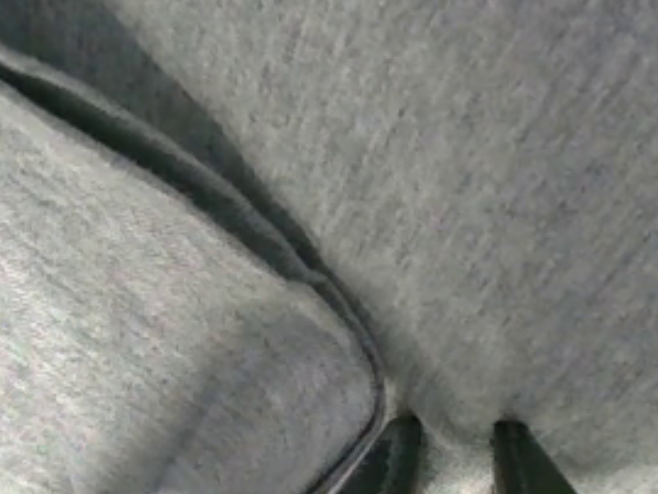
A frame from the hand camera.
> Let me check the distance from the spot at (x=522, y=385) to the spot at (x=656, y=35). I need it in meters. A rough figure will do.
0.05 meters.
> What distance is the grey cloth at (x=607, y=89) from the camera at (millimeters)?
110 millimeters.
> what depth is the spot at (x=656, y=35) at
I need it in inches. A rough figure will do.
4 inches.
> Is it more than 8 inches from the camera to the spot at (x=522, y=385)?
No.
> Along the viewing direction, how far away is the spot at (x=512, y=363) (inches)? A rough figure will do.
5 inches.
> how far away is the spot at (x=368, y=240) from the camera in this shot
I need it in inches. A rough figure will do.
5 inches.
